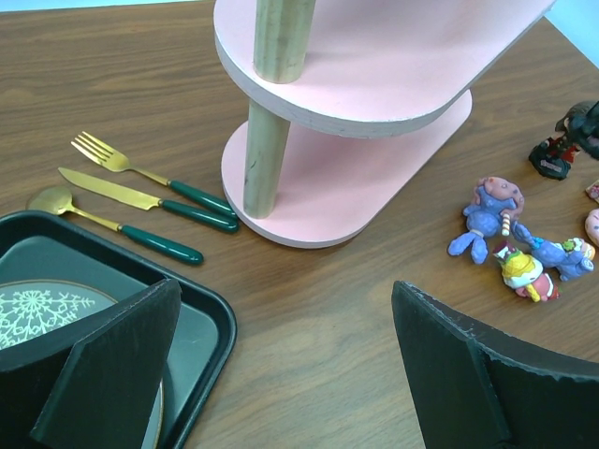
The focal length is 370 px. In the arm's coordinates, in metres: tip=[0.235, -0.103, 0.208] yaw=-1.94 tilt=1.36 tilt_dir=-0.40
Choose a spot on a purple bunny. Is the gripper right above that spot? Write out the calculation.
Purple bunny: pixel (498, 196)
Where the gripper would land: (261, 366)
Gap right in the image ≈ 0.241 m
Gap up in the image ≈ 0.168 m
Image right, in the arm's axes = (cos(yaw), sin(yaw)) = (cos(-1.94), sin(-1.94)) = (-0.361, -0.933)
Image up, in the arm's axes = (-sin(yaw), cos(yaw)) = (0.933, -0.361)
Move = gap right * image right + gap up * image up = 0.241 * (-0.361, -0.933) + 0.168 * (0.933, -0.361) = (0.070, -0.286) m
Target = tip + move = (0.235, -0.103) + (0.070, -0.286) = (0.305, -0.389) m
Distance to move = sqrt(0.070^2 + (-0.286)^2) = 0.294 m
Lined up (within 0.02 m)? 0.294 >= 0.02, so no
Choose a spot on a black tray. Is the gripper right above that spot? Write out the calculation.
Black tray: pixel (42, 247)
Where the gripper would land: (261, 366)
Gap right in the image ≈ -0.208 m
Gap up in the image ≈ 0.097 m
Image right, in the arm's axes = (cos(yaw), sin(yaw)) = (cos(-1.94), sin(-1.94)) = (-0.361, -0.933)
Image up, in the arm's axes = (-sin(yaw), cos(yaw)) = (0.933, -0.361)
Move = gap right * image right + gap up * image up = -0.208 * (-0.361, -0.933) + 0.097 * (0.933, -0.361) = (0.166, 0.159) m
Target = tip + move = (0.235, -0.103) + (0.166, 0.159) = (0.401, 0.056) m
Distance to move = sqrt(0.166^2 + 0.159^2) = 0.230 m
Lined up (within 0.02 m)? 0.230 >= 0.02, so no
